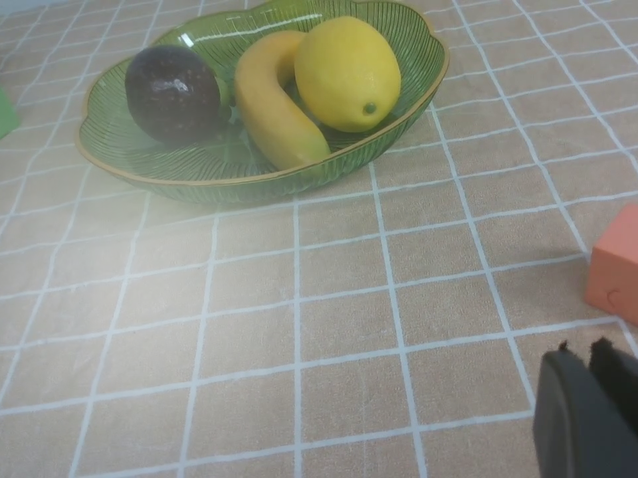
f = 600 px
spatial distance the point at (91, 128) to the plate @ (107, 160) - 3 cm
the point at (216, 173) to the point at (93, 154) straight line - 8 cm
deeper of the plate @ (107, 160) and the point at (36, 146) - the point at (36, 146)
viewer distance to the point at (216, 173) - 40 cm
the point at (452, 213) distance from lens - 33 cm
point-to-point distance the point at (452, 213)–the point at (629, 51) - 21 cm
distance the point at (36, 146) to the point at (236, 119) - 16 cm
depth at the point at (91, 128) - 41 cm
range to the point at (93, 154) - 39 cm
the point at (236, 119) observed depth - 45 cm
